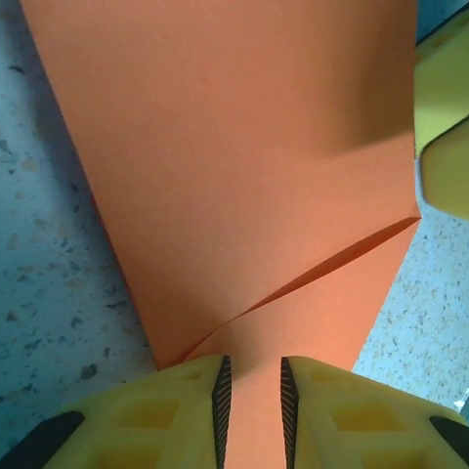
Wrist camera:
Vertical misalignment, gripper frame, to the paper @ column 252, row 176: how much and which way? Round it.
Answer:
Jog 4 centimeters up.
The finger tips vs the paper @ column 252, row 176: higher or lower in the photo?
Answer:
The finger tips are lower in the photo.
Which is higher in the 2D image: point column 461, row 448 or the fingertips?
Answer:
In the 2D image, the fingertips appear higher than point column 461, row 448.
